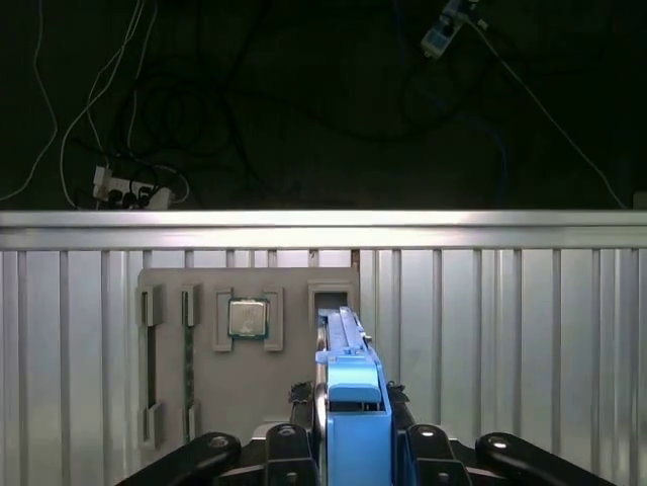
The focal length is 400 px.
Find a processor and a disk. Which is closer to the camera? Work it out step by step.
Processor: at (245, 319), depth ≈ 36.0 cm
Disk: at (349, 390), depth ≈ 13.7 cm
Depths: 13.7 < 36.0
Closer: disk
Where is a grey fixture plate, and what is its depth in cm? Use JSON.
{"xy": [253, 390], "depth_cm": 37.3}
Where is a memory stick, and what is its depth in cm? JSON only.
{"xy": [187, 355], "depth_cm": 35.5}
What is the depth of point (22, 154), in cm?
119.5
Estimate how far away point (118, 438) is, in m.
0.378
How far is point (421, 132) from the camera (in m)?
1.187
